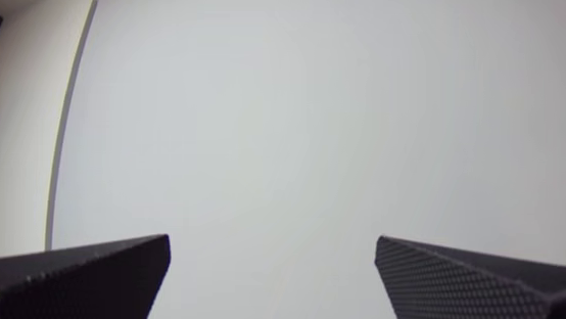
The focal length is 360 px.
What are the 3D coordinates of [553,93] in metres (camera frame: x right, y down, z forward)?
(0.582, -0.138, 0.586)

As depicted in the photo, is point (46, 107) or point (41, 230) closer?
point (41, 230)

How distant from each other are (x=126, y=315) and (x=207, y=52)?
74.1 centimetres

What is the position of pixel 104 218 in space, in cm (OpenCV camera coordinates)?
(-38.2, 12.8, 68.6)

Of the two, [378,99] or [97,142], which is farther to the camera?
[97,142]

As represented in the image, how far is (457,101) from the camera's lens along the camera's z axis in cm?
62.3

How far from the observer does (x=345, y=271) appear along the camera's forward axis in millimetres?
578

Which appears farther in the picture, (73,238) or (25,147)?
(25,147)

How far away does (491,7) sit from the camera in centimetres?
66.0

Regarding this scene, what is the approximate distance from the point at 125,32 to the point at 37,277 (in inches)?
36.83

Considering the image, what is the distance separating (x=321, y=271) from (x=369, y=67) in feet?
1.305

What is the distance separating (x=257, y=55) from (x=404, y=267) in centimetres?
69.0

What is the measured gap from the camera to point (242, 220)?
0.633m

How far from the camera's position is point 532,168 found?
1.849ft

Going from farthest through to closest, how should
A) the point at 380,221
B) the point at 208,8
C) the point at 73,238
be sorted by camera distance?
the point at 208,8
the point at 73,238
the point at 380,221

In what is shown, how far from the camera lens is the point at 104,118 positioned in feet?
2.492

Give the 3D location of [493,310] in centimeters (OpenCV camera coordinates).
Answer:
(3.8, 2.7, 5.1)

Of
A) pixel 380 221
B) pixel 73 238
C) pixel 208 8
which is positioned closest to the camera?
pixel 380 221

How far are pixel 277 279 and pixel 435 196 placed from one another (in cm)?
31.5

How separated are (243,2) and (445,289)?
823 mm

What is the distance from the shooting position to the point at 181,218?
655mm

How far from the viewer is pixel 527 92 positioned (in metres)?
0.599

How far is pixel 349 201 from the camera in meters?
0.611
